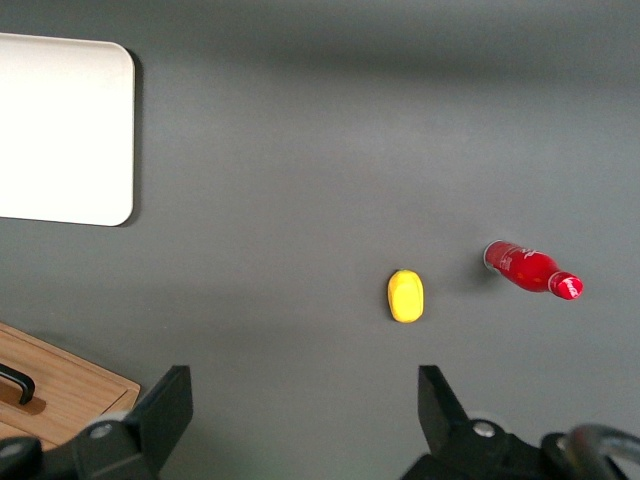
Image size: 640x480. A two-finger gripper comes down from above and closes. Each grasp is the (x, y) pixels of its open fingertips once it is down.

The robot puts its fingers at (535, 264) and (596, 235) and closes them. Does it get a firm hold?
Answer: No

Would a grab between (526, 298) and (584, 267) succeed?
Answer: Yes

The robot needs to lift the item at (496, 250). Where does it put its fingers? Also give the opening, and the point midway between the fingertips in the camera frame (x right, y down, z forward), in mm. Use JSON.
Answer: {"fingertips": [[536, 300], [564, 256]], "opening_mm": 58, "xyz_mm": [257, 44, 435]}

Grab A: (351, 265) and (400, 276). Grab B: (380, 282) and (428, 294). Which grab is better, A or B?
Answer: B

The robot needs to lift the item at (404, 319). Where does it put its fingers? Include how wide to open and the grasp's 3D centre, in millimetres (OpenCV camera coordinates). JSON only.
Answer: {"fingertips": [[381, 294], [426, 293]], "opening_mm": 68, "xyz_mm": [120, 82, 586]}

